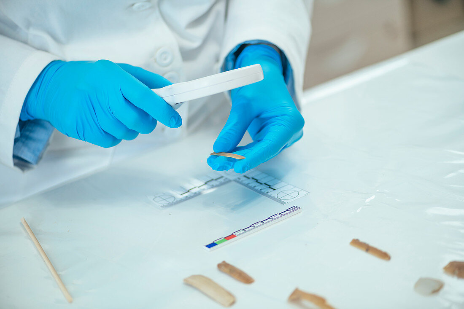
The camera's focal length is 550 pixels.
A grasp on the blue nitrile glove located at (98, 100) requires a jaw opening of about 8.0 centimeters.
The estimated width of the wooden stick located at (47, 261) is 0.4 centimeters.
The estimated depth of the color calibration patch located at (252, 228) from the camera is 46.5 centimeters.
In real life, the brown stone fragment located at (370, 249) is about 3.3 centimeters long.
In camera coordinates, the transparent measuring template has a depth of 55.7 centimeters.
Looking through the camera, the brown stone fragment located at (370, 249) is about 42.7 centimeters away.
